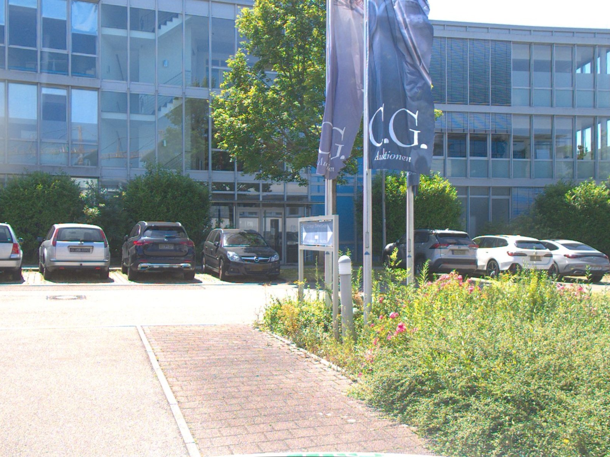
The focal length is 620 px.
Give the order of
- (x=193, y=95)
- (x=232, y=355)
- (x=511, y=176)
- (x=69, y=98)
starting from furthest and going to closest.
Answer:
(x=511, y=176) > (x=193, y=95) > (x=69, y=98) > (x=232, y=355)

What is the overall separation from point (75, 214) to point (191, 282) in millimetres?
7575

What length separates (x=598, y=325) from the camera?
216 inches

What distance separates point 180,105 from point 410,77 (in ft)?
69.5

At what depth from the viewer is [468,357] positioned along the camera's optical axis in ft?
15.4

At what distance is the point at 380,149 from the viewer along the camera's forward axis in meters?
8.25

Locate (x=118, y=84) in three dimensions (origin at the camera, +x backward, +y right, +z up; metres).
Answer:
(-26.76, -8.12, 5.97)

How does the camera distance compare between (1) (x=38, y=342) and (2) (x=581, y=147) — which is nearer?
(1) (x=38, y=342)

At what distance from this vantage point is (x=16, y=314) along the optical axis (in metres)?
10.8

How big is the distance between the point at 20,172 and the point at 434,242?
1666cm

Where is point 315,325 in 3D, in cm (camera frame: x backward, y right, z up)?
(-836, 14, -126)

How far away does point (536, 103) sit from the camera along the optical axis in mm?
32531

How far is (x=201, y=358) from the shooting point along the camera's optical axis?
24.2ft

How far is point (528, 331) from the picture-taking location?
5.37 metres

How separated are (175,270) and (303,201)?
1209 centimetres

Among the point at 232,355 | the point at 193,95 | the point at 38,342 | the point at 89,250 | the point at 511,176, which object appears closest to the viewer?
the point at 232,355

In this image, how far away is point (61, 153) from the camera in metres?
25.9

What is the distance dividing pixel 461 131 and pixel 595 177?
7848mm

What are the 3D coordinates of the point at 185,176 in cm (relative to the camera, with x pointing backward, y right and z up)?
(-2761, -537, 224)

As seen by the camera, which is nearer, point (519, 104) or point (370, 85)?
point (370, 85)

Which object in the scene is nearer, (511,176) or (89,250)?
(89,250)

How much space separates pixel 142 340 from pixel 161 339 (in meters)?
0.28

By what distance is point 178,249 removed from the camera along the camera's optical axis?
17.3 m
